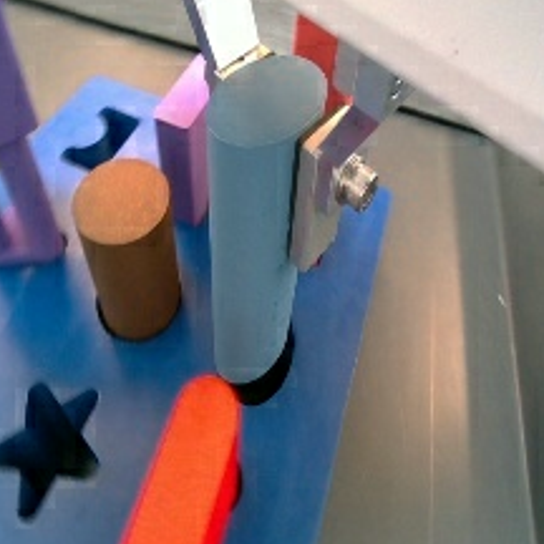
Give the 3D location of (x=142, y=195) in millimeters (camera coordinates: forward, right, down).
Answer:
(165, -55, -24)

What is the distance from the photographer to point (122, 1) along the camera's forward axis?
0.422 meters

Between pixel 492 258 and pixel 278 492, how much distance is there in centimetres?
23.5

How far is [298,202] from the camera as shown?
0.122 metres

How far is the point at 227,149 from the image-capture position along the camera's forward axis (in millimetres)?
111

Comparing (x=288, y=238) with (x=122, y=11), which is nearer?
(x=288, y=238)

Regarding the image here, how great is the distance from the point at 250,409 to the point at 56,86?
327mm

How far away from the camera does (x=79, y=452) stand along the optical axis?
16.0 centimetres

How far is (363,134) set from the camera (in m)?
0.109

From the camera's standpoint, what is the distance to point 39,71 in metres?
0.377

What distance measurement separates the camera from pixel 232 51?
0.129 meters

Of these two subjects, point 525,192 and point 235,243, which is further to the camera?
point 525,192

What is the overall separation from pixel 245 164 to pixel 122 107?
20.4 centimetres

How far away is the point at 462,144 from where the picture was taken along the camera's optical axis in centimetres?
37.6

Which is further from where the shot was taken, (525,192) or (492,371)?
(525,192)

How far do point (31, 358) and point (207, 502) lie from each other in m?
0.119

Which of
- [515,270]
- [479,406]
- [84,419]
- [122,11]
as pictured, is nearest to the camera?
[84,419]

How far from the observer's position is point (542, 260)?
0.898 feet

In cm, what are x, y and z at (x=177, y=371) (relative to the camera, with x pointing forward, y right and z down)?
(18.2, -4.4, 3.5)

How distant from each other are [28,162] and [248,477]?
0.143 metres

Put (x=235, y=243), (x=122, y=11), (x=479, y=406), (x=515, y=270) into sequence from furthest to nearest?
(x=122, y=11) > (x=515, y=270) > (x=479, y=406) > (x=235, y=243)

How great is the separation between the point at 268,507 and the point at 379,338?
13.3 centimetres

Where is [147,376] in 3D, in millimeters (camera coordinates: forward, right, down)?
(179, -58, 37)
